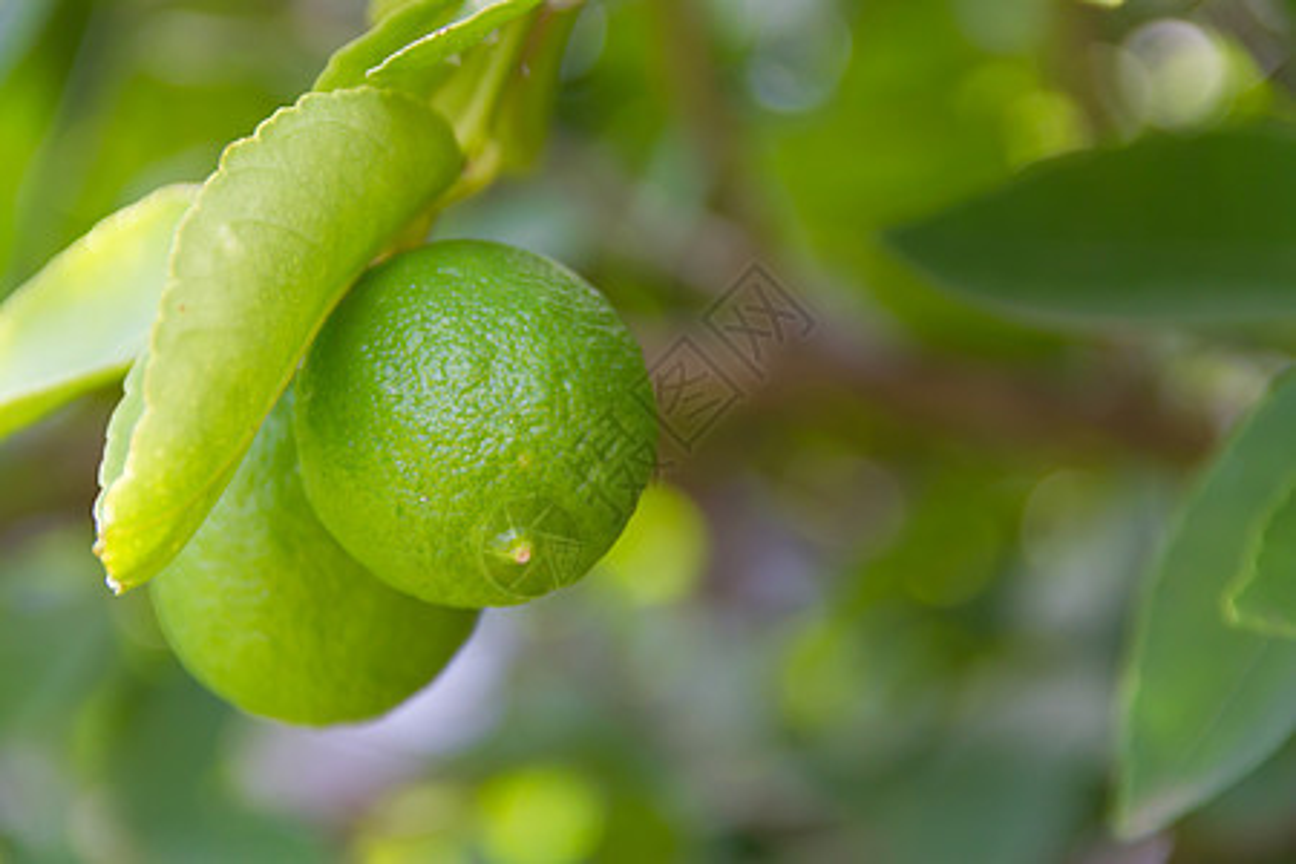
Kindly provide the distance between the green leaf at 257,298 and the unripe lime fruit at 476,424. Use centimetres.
3.6
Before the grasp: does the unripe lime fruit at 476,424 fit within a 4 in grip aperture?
Yes
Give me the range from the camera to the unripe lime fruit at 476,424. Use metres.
0.281
